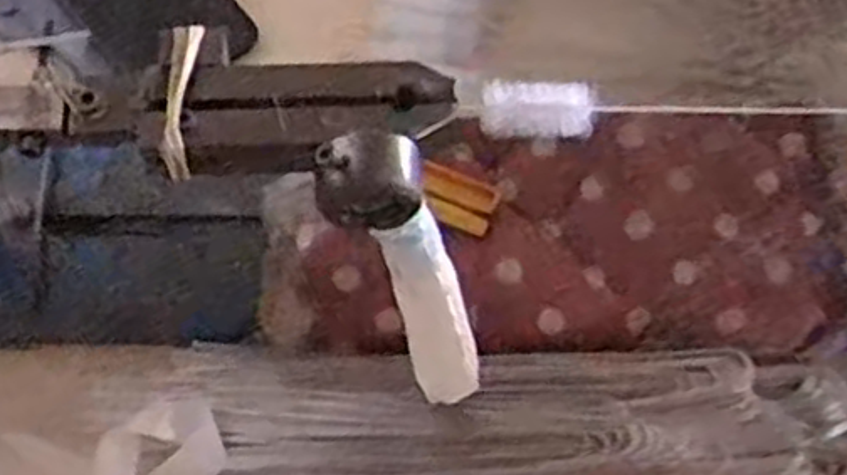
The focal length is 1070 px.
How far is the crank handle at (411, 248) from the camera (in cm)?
41.7
